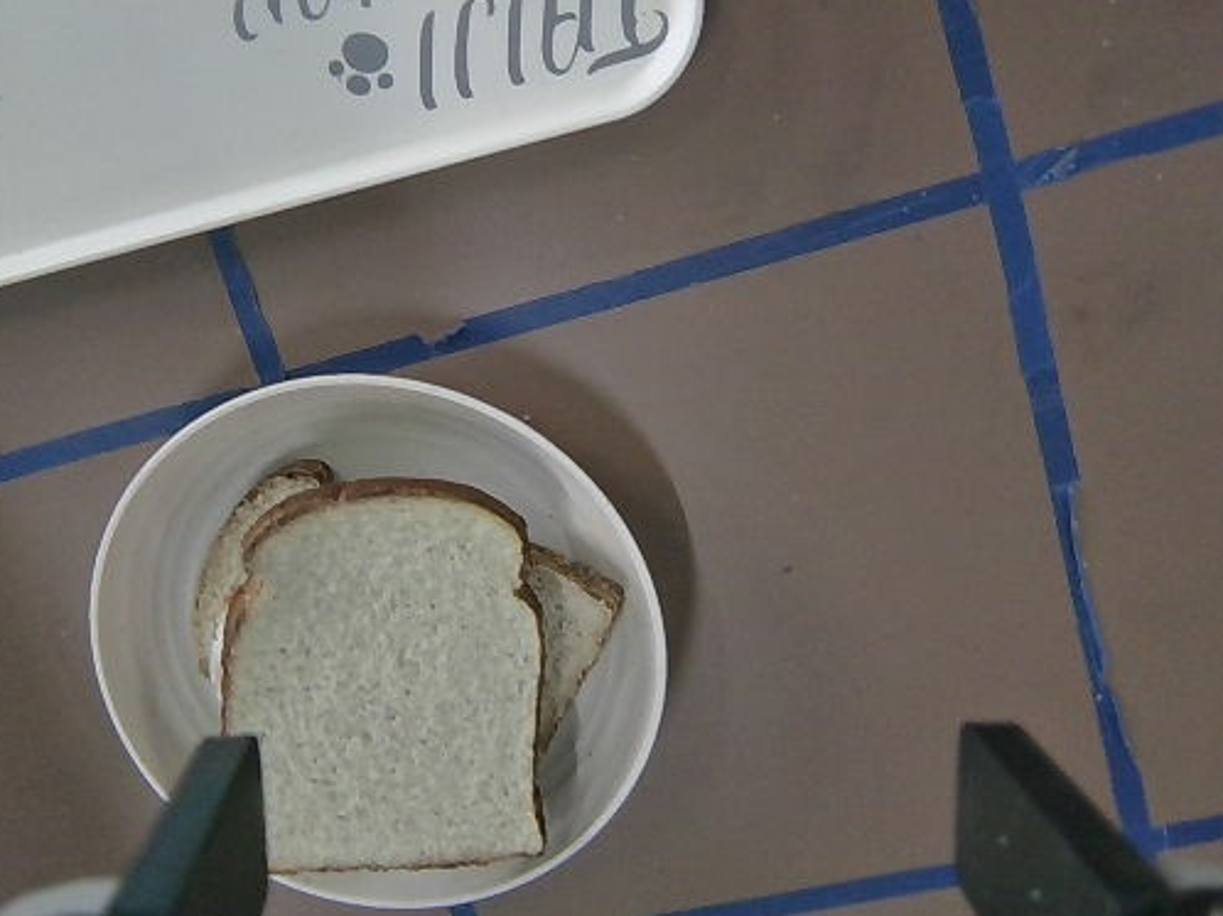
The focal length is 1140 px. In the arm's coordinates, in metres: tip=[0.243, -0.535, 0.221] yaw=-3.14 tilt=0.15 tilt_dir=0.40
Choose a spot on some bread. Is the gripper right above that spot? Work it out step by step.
Bread: pixel (389, 688)
Going straight down, the gripper lands at: (646, 402)
Gap right in the image ≈ -0.082 m
Gap up in the image ≈ -0.088 m
Image right, in the arm's axes = (cos(yaw), sin(yaw)) = (cos(-3.14), sin(-3.14)) = (-1.000, -0.002)
Image up, in the arm's axes = (-sin(yaw), cos(yaw)) = (0.002, -1.000)
Move = gap right * image right + gap up * image up = -0.082 * (-1.000, -0.002) + (-0.088) * (0.002, -1.000) = (0.082, 0.088) m
Target = tip + move = (0.243, -0.535) + (0.082, 0.088) = (0.325, -0.447) m
Distance to move = sqrt(0.082^2 + 0.088^2) = 0.120 m
Lined up (within 0.02 m)? 0.120 >= 0.02, so no
